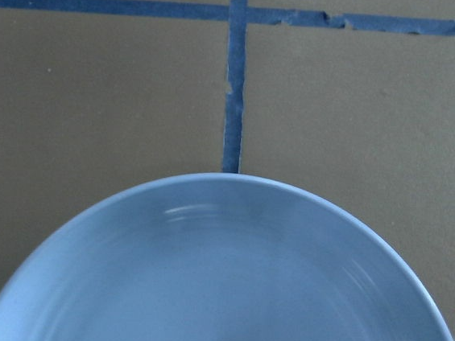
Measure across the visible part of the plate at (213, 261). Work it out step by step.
Real span ≈ 16.6 cm
Edge pixels: (11, 277), (417, 277)
Span in pixels = 417 - 11 = 406 px
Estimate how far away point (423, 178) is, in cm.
18.9
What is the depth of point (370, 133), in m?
0.192
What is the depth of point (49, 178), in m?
0.185
